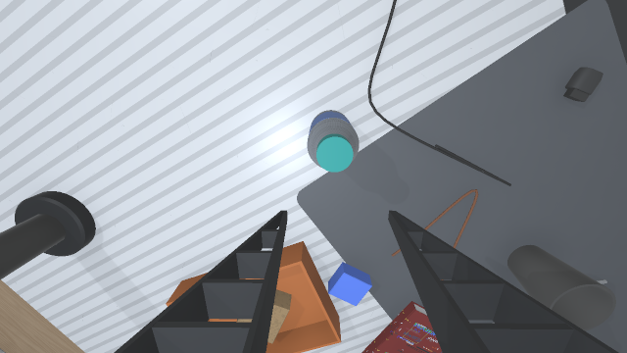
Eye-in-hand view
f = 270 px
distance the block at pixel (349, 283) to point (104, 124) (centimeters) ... 36.7
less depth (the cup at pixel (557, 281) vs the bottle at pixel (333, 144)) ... bottle
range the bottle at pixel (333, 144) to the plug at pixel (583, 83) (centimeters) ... 27.9
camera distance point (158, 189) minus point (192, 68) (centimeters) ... 5.2
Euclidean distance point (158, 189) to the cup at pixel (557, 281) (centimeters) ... 48.6
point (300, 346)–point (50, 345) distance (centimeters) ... 170.0
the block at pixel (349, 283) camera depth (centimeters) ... 36.5
